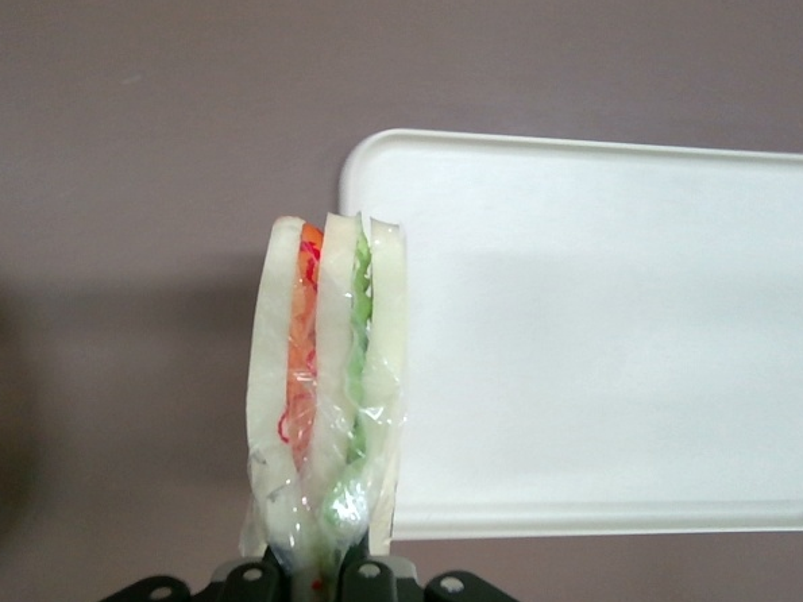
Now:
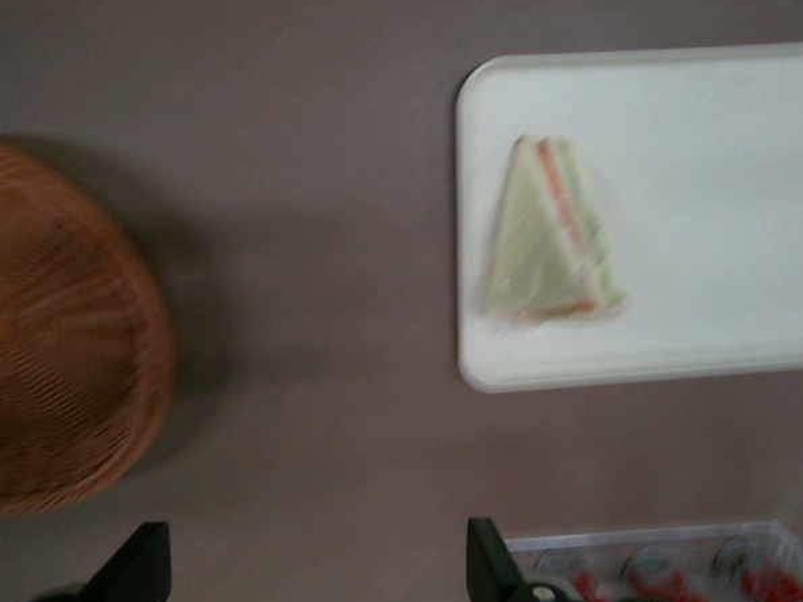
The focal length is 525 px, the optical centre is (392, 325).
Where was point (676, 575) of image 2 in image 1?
out of view
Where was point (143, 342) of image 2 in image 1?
out of view
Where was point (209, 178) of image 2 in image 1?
[25, 242]
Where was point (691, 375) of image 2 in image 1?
[633, 534]
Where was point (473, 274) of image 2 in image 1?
hidden
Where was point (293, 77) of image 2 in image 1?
[142, 131]
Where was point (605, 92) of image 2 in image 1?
[525, 182]
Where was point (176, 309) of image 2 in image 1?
out of view
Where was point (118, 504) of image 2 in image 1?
out of view
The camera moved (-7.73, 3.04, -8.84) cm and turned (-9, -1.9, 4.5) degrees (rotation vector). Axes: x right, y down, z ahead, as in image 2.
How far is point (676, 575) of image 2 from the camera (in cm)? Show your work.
Same point in image 1: out of view, so can't triangulate
Depth by eye ≈ 53.4 cm
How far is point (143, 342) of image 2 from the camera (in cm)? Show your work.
Same point in image 1: out of view, so can't triangulate
Depth by eye ≈ 38.7 cm
